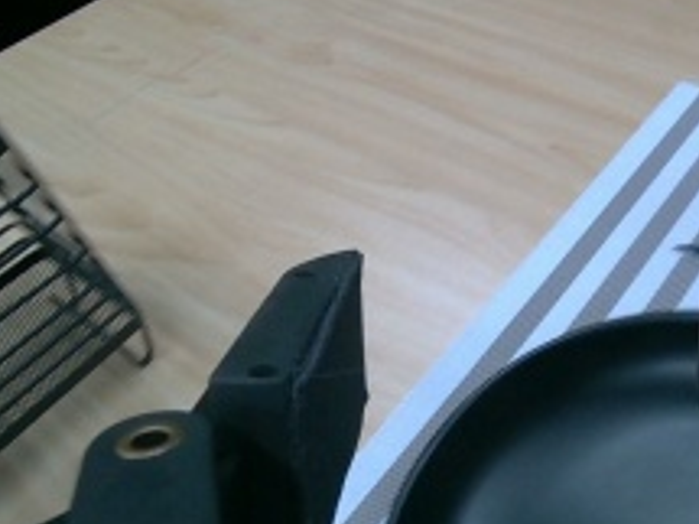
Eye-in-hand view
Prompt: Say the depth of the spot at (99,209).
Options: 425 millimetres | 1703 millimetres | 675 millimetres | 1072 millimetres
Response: 425 millimetres

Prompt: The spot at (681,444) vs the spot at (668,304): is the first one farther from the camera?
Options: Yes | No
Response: No

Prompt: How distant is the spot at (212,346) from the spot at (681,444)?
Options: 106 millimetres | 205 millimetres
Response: 205 millimetres

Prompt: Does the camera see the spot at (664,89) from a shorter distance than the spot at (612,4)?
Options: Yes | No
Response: Yes

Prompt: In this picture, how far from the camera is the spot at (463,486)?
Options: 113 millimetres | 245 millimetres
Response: 245 millimetres

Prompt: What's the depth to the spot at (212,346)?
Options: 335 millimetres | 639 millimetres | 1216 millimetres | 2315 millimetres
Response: 335 millimetres

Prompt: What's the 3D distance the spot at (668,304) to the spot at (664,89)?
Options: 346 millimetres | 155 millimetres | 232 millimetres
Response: 155 millimetres

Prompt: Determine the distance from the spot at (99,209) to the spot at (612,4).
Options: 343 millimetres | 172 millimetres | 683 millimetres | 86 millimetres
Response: 343 millimetres

